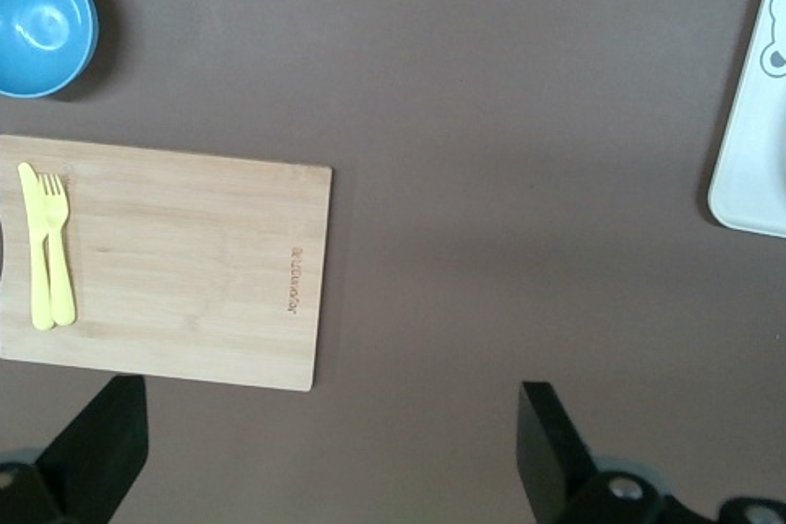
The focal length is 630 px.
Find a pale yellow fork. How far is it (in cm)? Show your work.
Location: (62, 300)
Edge pixels: (53, 175), (65, 324)
Size in the image = sqrt((65 - 53)^2 + (324 - 175)^2) = 149 px
Physical size ≈ 15.4 cm
Depth = focal length * physical size / size in the image = 630 * 15.4 / 149 = 65.1 cm
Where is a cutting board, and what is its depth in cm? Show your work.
Location: (196, 251)
Edge pixels: (4, 247), (322, 279)
Size in the image = sqrt((322 - 4)^2 + (279 - 247)^2) = 320 px
Physical size ≈ 32.4 cm
Depth = focal length * physical size / size in the image = 630 * 32.4 / 320 = 63.8 cm
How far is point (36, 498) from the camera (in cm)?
10.5
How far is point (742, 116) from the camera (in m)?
0.62
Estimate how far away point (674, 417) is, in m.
0.68
